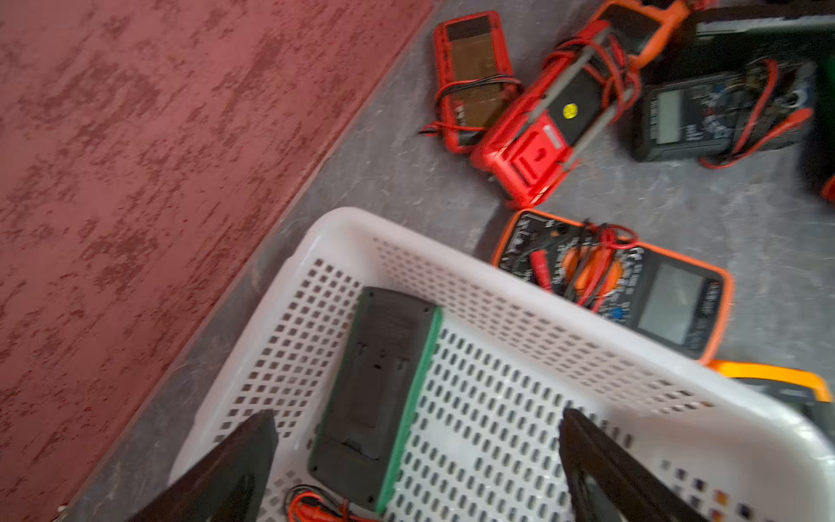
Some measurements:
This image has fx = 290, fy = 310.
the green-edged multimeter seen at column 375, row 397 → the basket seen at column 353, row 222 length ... 14.7 cm
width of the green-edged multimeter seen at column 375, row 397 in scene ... 7.7 cm
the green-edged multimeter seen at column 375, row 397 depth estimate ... 26.3 cm
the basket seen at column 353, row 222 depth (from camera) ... 24.8 cm
